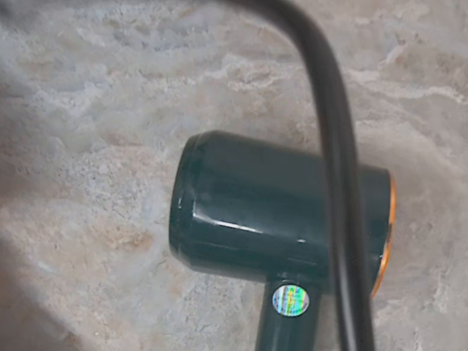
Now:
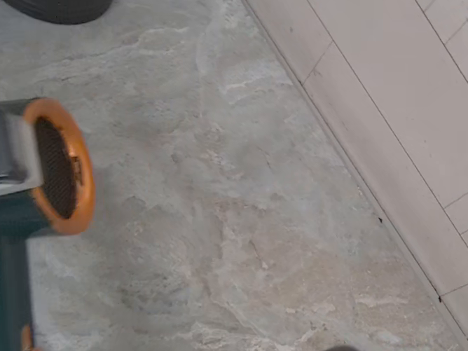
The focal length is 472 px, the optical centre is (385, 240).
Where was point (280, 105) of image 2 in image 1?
out of view
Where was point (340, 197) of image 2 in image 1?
out of view
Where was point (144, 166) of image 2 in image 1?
out of view
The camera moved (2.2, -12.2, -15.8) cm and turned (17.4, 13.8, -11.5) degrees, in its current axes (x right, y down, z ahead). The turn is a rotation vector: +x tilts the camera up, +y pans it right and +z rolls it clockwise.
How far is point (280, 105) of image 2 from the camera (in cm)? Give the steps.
In image 1: out of view, so can't triangulate
Depth ~ 60.0 cm
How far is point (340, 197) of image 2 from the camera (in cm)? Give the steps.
In image 1: out of view, so can't triangulate
Depth ~ 60.5 cm
